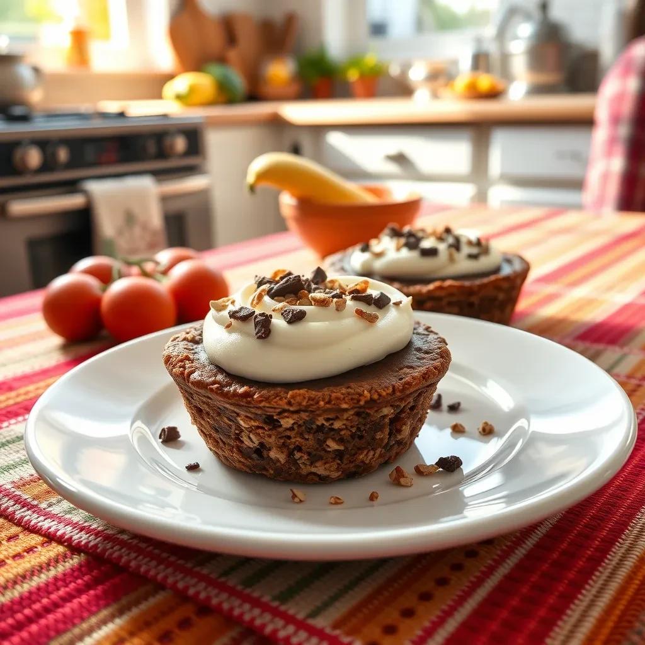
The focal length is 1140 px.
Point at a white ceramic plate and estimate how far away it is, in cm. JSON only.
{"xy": [261, 511], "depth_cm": 39.9}
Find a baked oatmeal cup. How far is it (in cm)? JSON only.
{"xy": [308, 376], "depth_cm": 42.1}
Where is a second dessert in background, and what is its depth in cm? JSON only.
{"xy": [441, 271], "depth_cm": 56.6}
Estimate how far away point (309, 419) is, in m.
0.42
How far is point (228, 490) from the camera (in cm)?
42.1
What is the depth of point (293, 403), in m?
0.41
